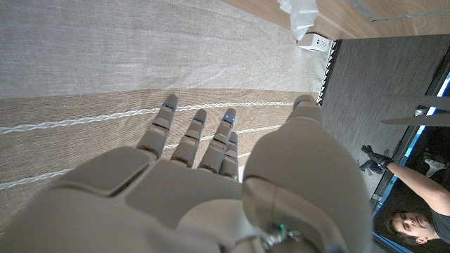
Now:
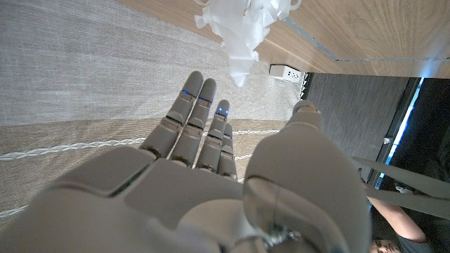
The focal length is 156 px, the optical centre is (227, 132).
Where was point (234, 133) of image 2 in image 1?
[262, 104]
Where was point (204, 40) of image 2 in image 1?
[238, 11]
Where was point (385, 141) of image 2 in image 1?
[417, 113]
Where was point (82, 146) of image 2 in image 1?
[145, 112]
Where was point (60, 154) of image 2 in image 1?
[130, 118]
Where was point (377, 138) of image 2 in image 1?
[407, 110]
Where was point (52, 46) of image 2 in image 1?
[123, 25]
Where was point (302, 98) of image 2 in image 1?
[329, 68]
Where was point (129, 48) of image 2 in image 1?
[178, 23]
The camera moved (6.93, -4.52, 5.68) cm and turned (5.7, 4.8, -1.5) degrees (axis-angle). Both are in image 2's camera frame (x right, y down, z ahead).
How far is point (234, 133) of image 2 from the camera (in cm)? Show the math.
In image 1: (262, 104)
Lens distortion: small
Corrected for the turn = (262, 104) rotated by (-5.7, -4.8, 1.5) degrees = (249, 121)
Disparity in x = 249 - 234 = 15 px
Pixels from centre = 249 - 227 = 22 px
Depth = (focal length * move right - pixels from centre * move ahead) / disparity = (156 * 6.93 - 22 * 5.68) / 15 = (1081.08 - 124.96) / 15 = 956.12 / 15 = 63.7 cm
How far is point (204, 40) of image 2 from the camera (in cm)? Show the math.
In image 1: (238, 11)
Lens distortion: small, but non-square pixels can throw off triangulation
Depth by eye ≈ 45.8 cm
